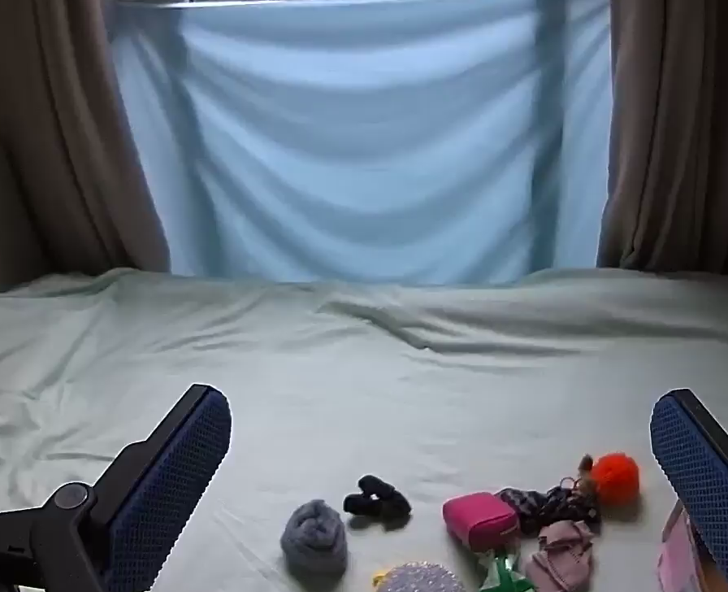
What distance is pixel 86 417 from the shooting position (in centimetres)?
81.3

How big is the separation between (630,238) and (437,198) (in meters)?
0.46

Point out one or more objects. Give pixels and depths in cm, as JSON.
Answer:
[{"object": "pale green bed sheet", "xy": [362, 385], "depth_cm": 83.2}, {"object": "pink pouch", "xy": [480, 520], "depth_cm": 51.8}, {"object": "black scrunchie", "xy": [376, 501], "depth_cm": 61.2}, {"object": "green clip", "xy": [502, 578], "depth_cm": 47.9}, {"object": "open cardboard box", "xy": [695, 572], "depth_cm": 35.6}, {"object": "dark patterned scrunchie", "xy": [545, 503], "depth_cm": 56.0}]

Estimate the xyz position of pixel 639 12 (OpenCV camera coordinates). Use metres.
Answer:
(0.470, -0.499, 0.675)

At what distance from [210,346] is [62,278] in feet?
1.79

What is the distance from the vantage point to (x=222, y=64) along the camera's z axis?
106.7 centimetres

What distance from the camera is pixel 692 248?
0.91m

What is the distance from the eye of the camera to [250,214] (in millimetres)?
1271

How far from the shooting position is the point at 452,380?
81.9cm

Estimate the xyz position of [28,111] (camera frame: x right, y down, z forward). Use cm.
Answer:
(-87.8, -43.8, 99.9)

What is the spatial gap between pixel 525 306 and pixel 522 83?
1.625 ft

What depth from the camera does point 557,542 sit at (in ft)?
1.65

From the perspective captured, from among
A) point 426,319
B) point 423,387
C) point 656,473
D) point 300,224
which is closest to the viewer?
point 656,473

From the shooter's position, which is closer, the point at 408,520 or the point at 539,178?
the point at 408,520

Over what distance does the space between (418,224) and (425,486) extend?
0.71 meters

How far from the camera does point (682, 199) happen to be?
0.84 metres

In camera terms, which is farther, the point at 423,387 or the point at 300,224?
the point at 300,224

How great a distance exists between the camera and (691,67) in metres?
0.68
